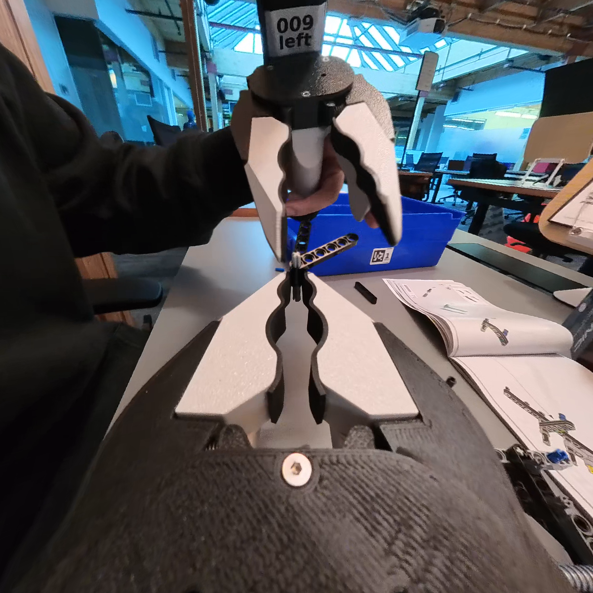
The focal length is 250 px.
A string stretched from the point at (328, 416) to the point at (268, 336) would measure 0.03 m.
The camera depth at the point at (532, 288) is 0.43 m.
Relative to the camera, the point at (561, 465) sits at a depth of 0.14 m.
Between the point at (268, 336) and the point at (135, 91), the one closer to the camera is the point at (268, 336).
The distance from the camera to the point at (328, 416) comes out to 0.07 m.
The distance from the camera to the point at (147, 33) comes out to 4.84 m.
